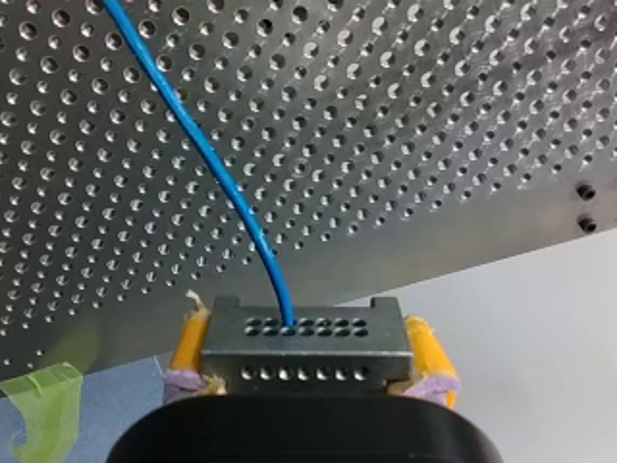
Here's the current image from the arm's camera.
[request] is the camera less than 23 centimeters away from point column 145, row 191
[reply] no
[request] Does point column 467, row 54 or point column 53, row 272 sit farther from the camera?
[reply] point column 53, row 272
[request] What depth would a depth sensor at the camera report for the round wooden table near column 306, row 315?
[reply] can't see any round wooden table
